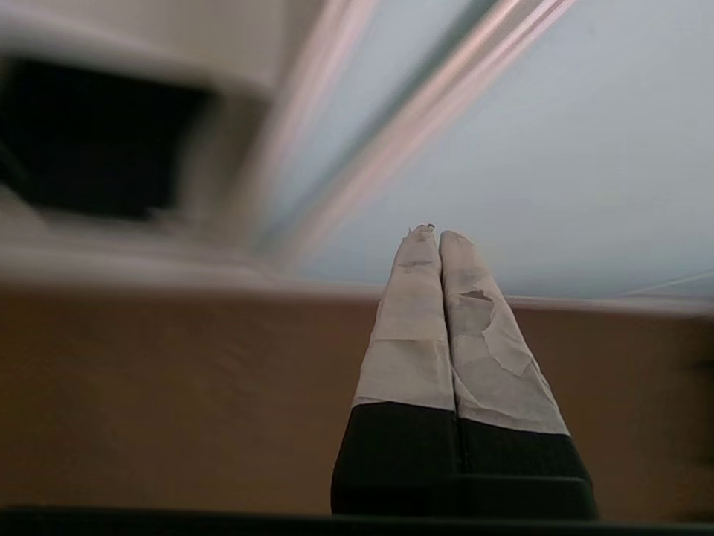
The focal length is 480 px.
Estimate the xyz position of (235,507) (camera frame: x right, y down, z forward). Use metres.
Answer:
(-0.219, 0.435, 0.883)

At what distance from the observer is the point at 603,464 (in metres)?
1.15

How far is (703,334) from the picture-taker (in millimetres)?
1378

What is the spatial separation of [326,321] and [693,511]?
1.07 metres

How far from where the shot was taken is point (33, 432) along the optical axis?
32.17 inches

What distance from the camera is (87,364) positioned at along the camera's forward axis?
34.43 inches

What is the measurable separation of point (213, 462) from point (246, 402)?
11.9 centimetres

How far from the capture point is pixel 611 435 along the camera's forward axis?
1185 mm

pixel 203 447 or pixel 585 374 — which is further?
pixel 585 374

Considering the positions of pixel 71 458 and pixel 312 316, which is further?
pixel 312 316

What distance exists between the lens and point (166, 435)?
87.7 centimetres

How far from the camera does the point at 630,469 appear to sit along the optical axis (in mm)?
1163

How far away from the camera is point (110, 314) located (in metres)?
0.92

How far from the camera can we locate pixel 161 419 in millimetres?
883

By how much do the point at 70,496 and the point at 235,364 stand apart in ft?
1.08

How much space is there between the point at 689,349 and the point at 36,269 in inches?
63.90

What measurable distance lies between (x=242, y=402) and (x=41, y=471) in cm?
32.6

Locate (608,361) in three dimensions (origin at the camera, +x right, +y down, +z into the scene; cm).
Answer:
(68.7, 25.6, 125.7)

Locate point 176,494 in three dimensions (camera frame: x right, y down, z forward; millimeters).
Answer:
(-312, 395, 852)

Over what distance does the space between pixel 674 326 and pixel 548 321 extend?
45.6cm
